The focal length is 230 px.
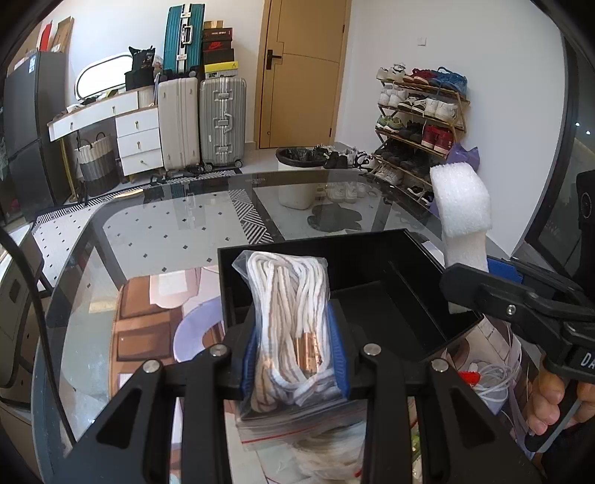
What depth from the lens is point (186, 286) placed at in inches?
8.66

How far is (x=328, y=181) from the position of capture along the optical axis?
516mm

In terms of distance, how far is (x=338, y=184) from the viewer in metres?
0.507

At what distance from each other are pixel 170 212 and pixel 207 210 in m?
0.069

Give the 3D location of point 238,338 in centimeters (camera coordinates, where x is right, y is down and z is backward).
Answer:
(-2.4, 3.8, -8.8)

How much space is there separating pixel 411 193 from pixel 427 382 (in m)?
1.659

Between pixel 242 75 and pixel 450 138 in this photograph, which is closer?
pixel 450 138

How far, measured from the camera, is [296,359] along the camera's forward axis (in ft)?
0.323

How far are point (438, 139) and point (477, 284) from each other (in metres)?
1.466

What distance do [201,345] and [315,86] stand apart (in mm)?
2499

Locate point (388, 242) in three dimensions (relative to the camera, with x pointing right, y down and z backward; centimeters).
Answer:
(8.9, -0.5, -20.9)

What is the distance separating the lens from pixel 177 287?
21.6 cm

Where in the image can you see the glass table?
(167, 231)

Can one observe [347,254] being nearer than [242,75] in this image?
Yes

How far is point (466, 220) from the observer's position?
0.236ft

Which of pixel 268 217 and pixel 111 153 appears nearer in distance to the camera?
pixel 268 217

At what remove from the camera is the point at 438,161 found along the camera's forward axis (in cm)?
128.6

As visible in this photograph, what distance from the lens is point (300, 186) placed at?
476 millimetres

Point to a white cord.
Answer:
[495, 384]

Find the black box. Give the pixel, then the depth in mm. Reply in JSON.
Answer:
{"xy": [372, 268], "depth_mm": 222}
